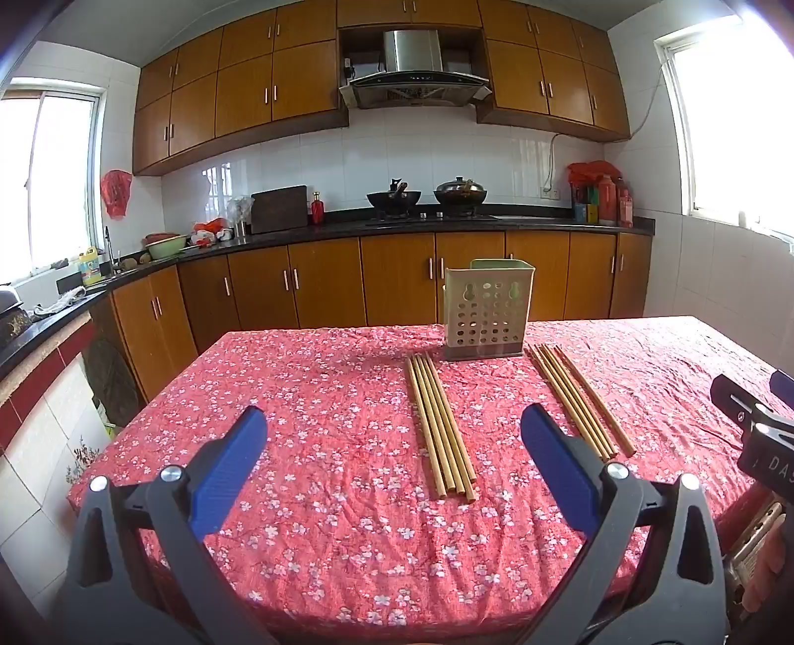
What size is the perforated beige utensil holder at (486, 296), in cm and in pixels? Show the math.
True span ≈ 15.3 cm
Edges: (488, 259), (490, 357)
Apparent span = √((490 - 488)² + (357 - 259)²) = 98 px
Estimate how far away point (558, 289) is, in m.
1.590
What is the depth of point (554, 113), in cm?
137.8
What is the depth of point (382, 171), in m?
1.855
